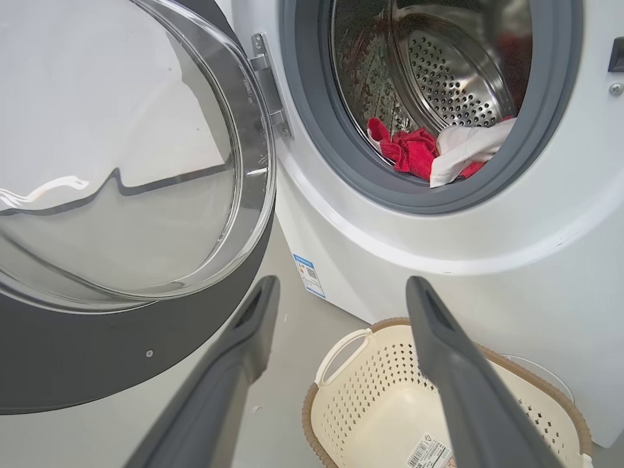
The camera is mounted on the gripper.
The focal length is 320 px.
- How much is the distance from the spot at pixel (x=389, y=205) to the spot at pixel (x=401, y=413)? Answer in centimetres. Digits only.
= 33.2
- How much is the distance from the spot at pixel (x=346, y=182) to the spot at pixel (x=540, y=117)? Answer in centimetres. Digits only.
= 27.1
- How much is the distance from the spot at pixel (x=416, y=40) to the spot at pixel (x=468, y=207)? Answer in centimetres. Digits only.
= 42.2
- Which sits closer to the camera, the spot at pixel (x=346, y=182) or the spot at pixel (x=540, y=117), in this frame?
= spot at pixel (x=540, y=117)
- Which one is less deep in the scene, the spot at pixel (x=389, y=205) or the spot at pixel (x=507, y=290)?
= spot at pixel (x=507, y=290)
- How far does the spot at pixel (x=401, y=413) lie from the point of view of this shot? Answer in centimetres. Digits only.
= 49.4
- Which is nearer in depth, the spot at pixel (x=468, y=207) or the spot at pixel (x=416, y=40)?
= spot at pixel (x=468, y=207)
